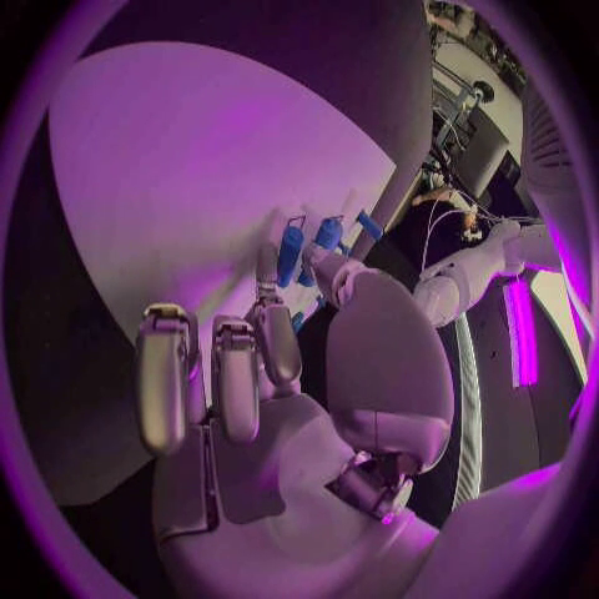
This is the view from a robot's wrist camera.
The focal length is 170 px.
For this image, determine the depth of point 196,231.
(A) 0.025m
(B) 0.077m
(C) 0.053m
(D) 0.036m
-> B
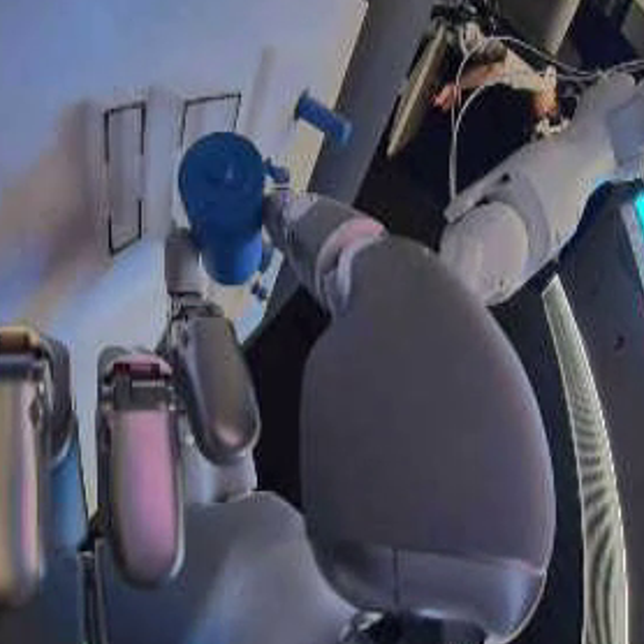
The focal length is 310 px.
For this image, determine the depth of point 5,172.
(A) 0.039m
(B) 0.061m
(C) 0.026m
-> B
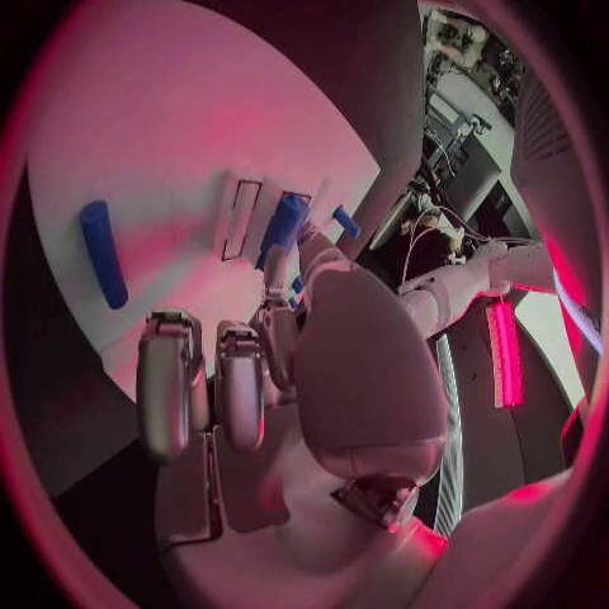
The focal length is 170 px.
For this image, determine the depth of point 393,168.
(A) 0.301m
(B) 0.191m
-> A
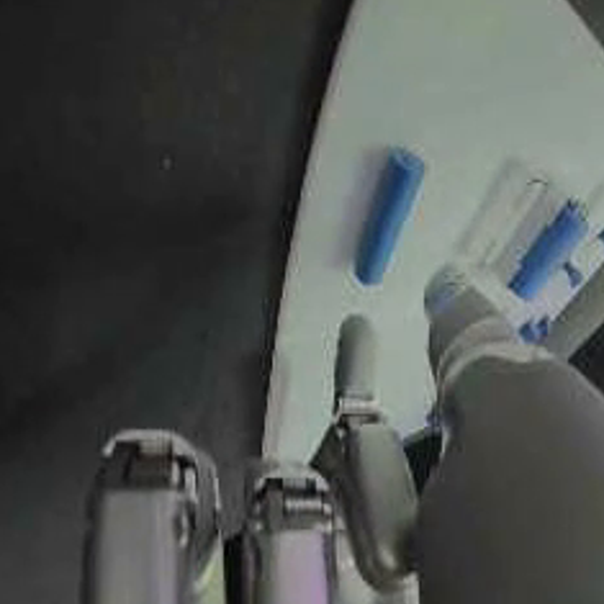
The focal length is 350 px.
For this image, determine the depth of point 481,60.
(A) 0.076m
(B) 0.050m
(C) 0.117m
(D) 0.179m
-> C
